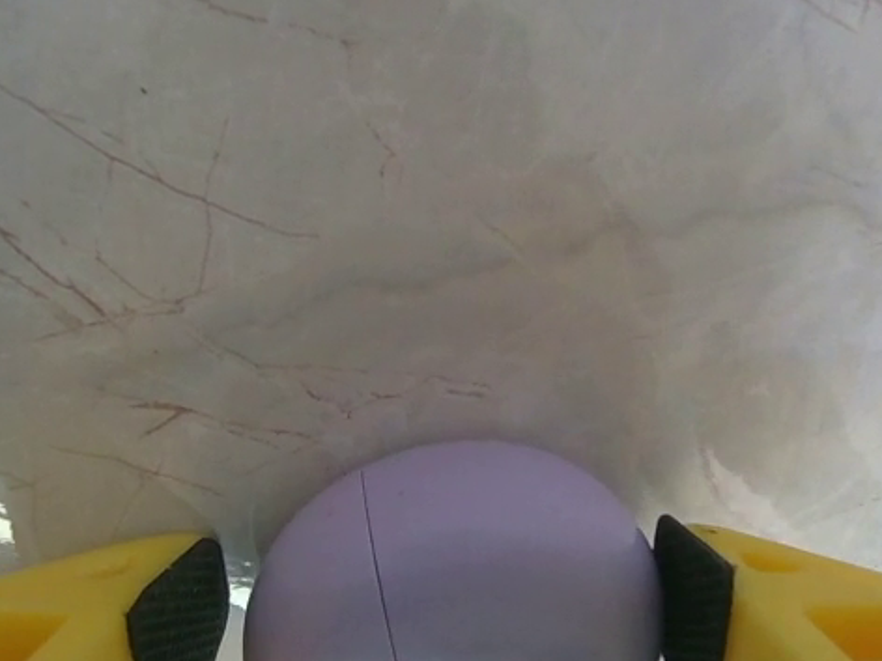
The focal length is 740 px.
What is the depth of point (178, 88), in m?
0.07
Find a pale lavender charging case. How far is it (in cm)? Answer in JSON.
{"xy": [464, 587], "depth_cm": 7.3}
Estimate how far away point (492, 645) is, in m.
0.07
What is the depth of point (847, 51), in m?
0.07
